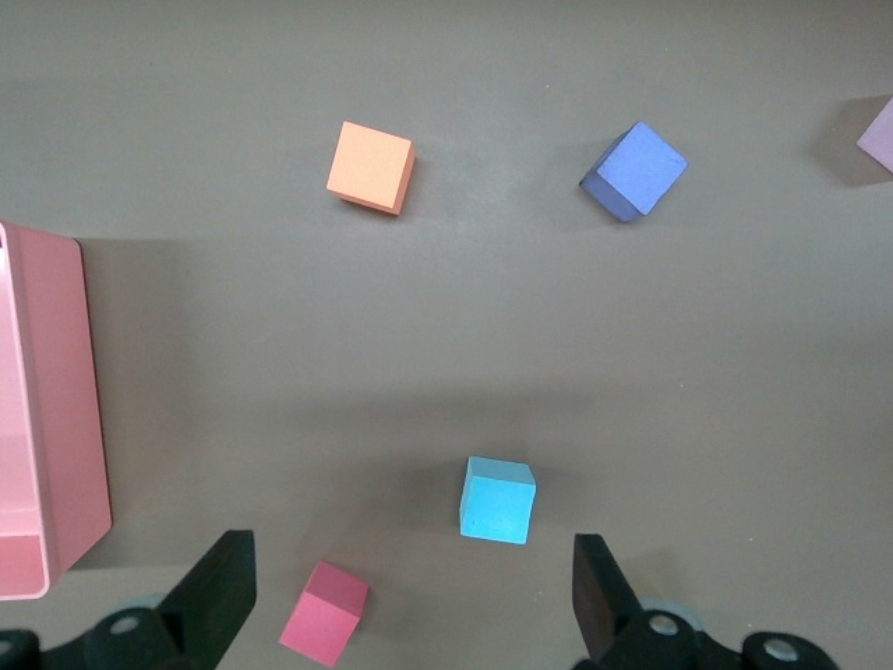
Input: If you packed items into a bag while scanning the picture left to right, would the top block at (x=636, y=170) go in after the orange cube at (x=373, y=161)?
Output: yes
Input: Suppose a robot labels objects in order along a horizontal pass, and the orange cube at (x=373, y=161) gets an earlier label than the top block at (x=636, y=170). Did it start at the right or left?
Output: left
